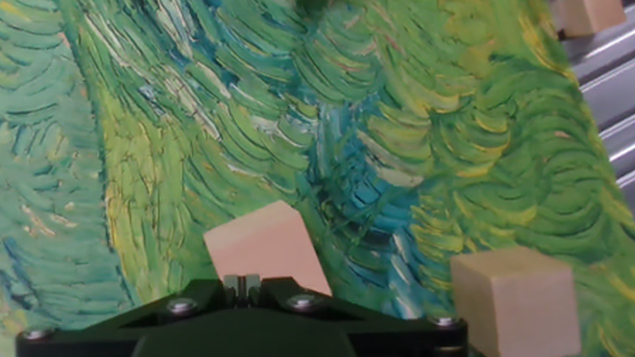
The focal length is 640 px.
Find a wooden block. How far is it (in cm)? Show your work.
Position in the image: (514, 288)
Endpoints: (459, 314), (574, 297)
Size in pixels = √((574 − 459)² + (314 − 297)²) = 116 px
Real size ≈ 7.5 cm
Depth = focal length × real size / size in pixels = 640 × 7.5 / 116 = 41.4 cm
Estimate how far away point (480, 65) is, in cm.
46.6
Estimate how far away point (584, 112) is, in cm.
48.1
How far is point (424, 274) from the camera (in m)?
0.460
